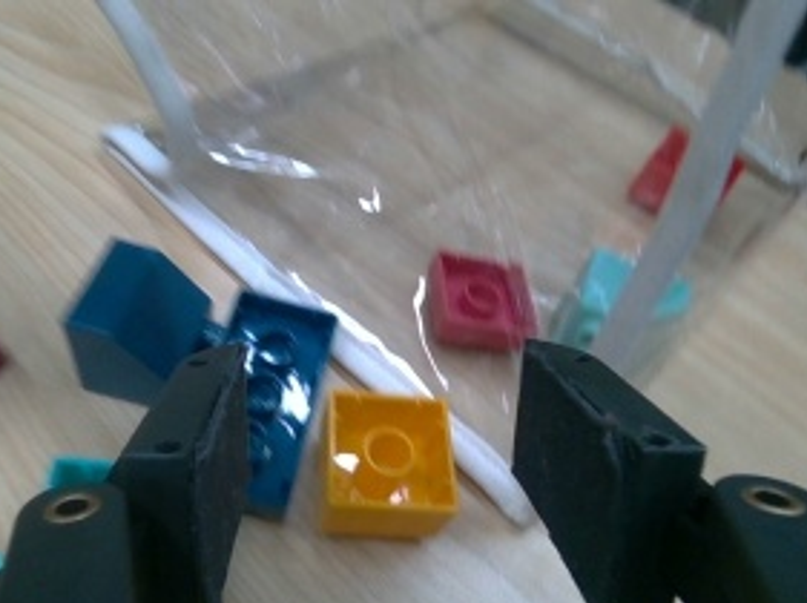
Judging by the image, how wide do you think the orange block is?
Options: 60 millimetres | 110 millimetres | 32 millimetres

32 millimetres

